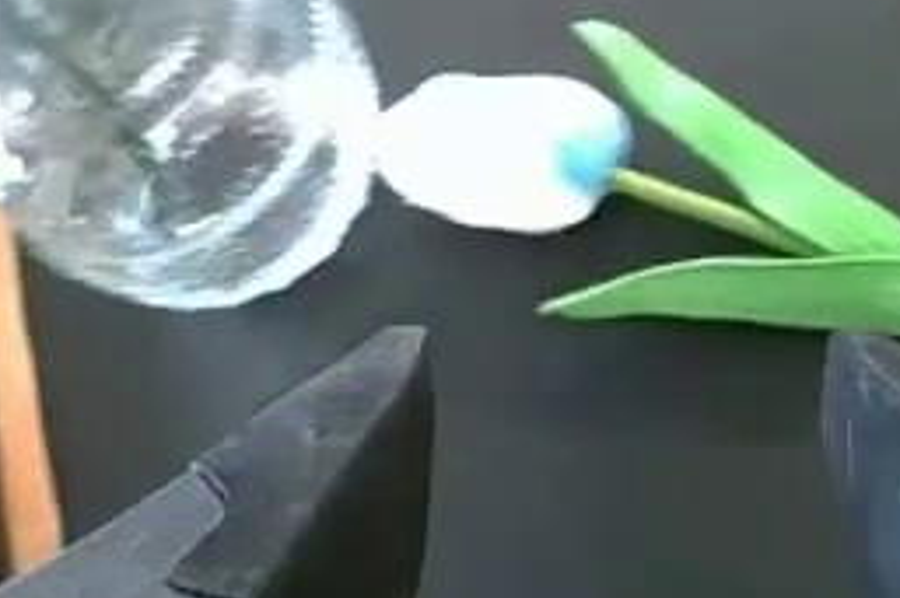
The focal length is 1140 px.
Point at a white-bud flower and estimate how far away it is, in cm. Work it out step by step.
Location: (506, 152)
Opposite edges: (376, 153), (628, 153)
Span in pixels = 628 - 376 = 252 px
True span ≈ 5.1 cm
Distance = focal length · true span / span in pixels = 1140 · 5.1 / 252 = 23.1 cm
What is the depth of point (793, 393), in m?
0.231
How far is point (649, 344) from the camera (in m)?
0.238
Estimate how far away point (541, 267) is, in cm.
24.6
